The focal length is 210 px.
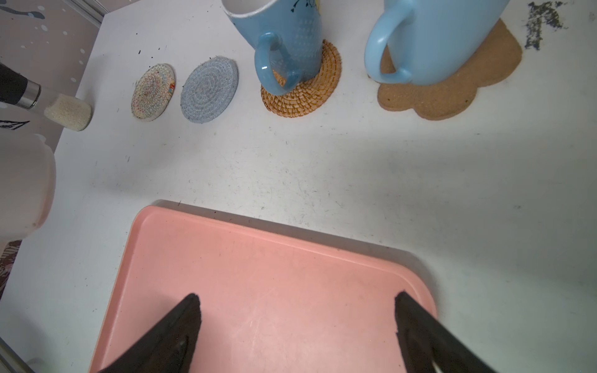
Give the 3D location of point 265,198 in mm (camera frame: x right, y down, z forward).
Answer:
(-37, 16, 251)

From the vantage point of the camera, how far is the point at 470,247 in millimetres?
171

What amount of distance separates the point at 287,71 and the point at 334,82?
0.057m

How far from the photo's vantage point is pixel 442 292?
0.564ft

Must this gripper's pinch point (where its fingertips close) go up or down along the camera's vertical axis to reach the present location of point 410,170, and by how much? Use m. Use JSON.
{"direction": "up", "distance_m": 0.063}

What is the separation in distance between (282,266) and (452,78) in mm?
241

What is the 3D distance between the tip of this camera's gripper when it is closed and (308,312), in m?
0.126

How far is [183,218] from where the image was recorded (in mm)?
286

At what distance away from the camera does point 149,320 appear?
10.63 inches

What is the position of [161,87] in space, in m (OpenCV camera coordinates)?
(-0.239, -0.159, 0.368)

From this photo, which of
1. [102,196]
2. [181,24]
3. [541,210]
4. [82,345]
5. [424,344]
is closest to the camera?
[424,344]

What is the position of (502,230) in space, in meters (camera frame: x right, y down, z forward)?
(0.165, 0.035, 0.166)

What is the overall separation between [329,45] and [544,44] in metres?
0.198

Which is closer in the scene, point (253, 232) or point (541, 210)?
point (541, 210)

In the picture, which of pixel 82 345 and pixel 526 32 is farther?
pixel 82 345

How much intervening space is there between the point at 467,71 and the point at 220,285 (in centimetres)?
32.8

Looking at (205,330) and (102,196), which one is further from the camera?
(102,196)

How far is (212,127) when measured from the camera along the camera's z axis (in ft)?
1.018

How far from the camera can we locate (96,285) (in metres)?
0.328

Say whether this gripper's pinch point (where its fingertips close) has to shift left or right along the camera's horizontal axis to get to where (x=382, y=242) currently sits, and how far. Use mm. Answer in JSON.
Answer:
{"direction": "right", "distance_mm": 80}

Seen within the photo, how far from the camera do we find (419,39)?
151 mm

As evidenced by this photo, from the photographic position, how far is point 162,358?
0.070 meters

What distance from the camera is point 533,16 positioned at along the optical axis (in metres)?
0.190

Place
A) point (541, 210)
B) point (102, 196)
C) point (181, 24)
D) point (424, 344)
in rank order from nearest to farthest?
point (424, 344) → point (541, 210) → point (102, 196) → point (181, 24)

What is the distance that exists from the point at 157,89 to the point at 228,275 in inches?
13.08

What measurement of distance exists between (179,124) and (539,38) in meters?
0.435

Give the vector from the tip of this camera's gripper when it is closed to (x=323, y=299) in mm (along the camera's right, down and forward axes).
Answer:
(25, 52, 105)
